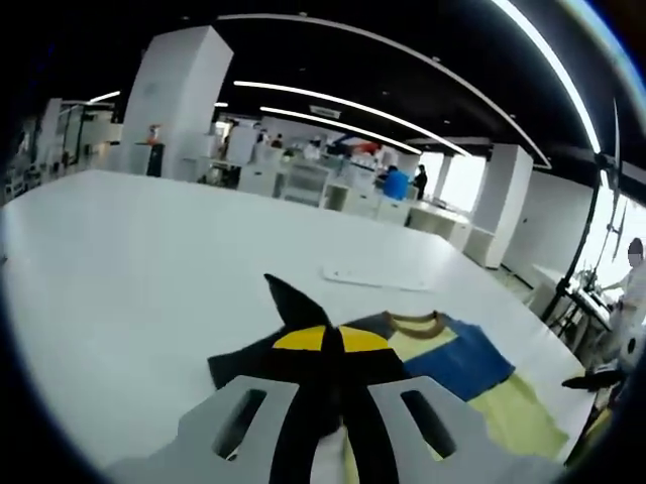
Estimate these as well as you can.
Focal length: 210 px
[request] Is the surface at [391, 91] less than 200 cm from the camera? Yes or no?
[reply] No.
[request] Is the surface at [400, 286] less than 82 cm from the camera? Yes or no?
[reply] Yes.
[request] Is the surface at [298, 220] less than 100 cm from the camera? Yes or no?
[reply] Yes.
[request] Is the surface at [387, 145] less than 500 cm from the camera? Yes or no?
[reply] No.
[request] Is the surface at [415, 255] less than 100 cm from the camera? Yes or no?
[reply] Yes.
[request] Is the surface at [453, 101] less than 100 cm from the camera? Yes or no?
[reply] No.
